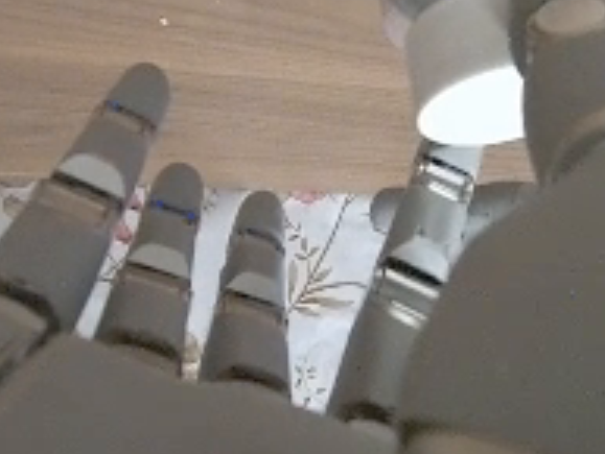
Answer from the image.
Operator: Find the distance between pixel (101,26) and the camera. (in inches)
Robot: I'd say 14.2 in.
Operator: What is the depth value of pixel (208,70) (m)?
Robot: Its depth is about 0.401 m.
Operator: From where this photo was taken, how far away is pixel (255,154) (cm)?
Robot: Around 51.1 cm.
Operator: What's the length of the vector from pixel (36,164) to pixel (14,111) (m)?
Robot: Somewhere around 0.080 m.
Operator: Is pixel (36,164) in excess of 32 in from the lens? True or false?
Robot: False
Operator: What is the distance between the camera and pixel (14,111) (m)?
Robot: 0.436 m or so.
